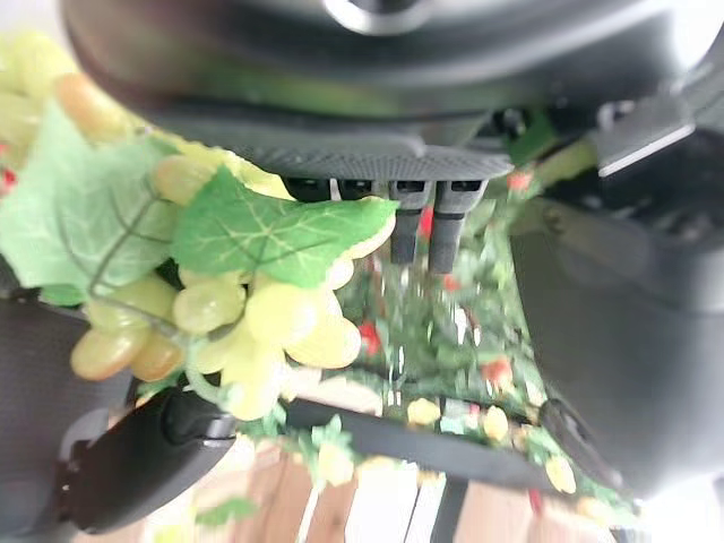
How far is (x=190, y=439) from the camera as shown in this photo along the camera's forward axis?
0.168 m

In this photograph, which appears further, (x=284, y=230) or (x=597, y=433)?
(x=284, y=230)

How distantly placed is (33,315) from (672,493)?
31.6 cm

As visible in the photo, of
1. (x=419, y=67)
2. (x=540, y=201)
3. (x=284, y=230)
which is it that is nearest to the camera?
(x=419, y=67)

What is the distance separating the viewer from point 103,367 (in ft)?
0.454

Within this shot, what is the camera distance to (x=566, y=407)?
0.285 ft

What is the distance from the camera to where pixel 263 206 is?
4.46 inches

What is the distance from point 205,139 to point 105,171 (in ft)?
0.300

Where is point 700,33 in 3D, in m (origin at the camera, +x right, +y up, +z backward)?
(0.039, 0.030, -0.041)

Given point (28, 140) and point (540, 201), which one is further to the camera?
point (28, 140)

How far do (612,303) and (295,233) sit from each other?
8.6 centimetres

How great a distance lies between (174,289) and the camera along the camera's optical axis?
0.135 meters

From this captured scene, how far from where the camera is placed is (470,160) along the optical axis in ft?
0.243

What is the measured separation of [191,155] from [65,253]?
0.186ft

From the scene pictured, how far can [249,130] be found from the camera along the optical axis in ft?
0.192

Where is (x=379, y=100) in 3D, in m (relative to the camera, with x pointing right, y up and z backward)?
(0.000, 0.028, -0.052)

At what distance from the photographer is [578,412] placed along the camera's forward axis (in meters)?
0.083

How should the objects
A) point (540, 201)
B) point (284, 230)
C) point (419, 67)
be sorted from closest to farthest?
point (419, 67) → point (540, 201) → point (284, 230)

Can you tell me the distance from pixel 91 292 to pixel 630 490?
0.176 metres

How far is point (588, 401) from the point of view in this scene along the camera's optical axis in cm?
7.8

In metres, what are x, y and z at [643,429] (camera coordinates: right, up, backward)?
(0.053, -0.029, -0.069)
